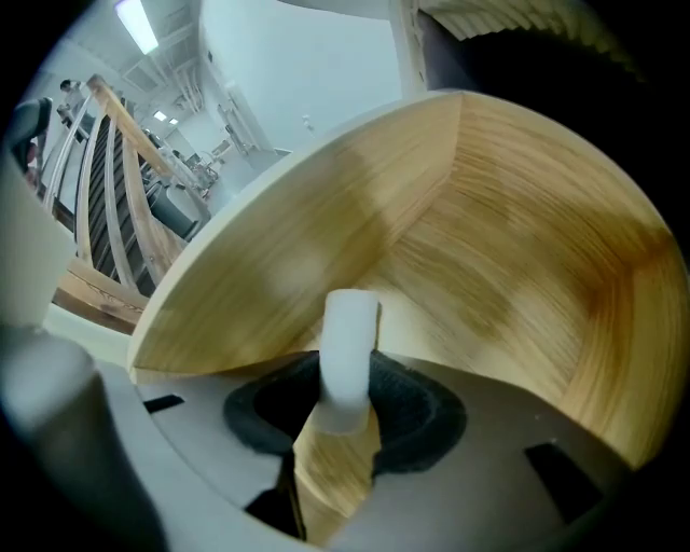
distance from camera to the spot at [441, 247] (meters): 0.126
the spot at [251, 333] depth from viewpoint (meters): 0.081
nearer the camera, the spot at [386, 320] or the spot at [316, 267]: spot at [316, 267]
the spot at [251, 333] distance from the spot at [469, 160] (meters): 0.218
distance the spot at [386, 320] to the spot at [337, 385] (meters): 0.056
proximity winner the spot at [230, 275] vs the spot at [337, 385]: spot at [230, 275]
distance from camera to the spot at [469, 160] (meters): 0.108
